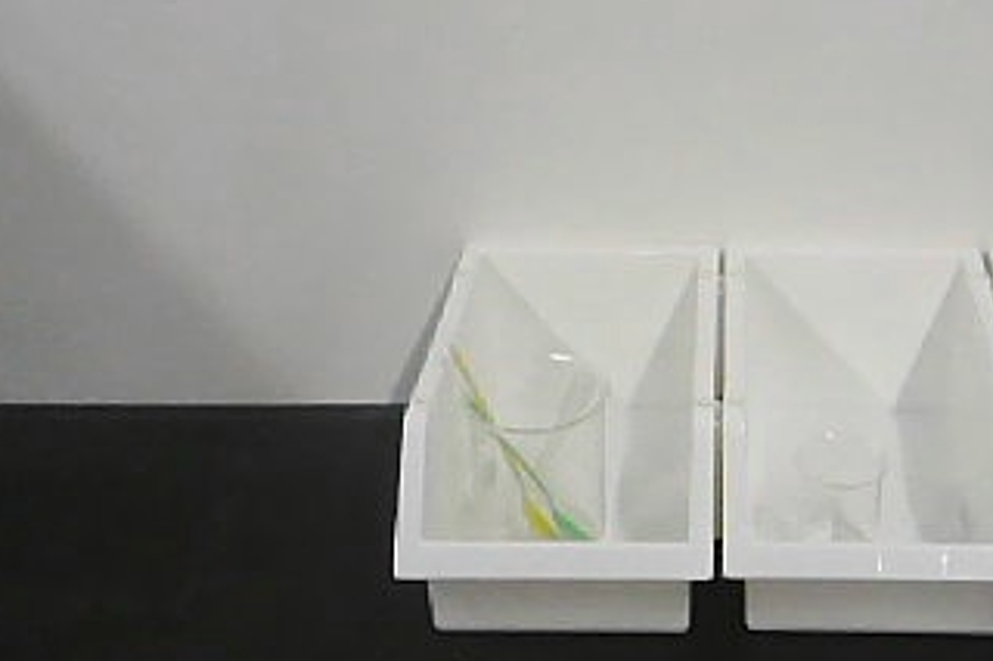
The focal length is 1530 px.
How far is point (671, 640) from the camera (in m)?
0.776
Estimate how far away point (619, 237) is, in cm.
92.1
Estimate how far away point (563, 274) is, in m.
0.918
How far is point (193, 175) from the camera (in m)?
0.907
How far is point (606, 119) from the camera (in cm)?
89.2
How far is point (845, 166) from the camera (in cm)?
89.9
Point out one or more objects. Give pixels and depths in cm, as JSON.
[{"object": "small clear glass beaker", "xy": [836, 488], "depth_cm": 86.6}]
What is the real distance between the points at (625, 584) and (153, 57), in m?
0.411
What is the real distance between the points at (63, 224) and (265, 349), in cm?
14.1
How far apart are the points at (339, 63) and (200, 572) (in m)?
0.291
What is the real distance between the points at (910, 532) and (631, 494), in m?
0.161
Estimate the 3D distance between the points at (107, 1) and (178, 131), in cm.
8.3
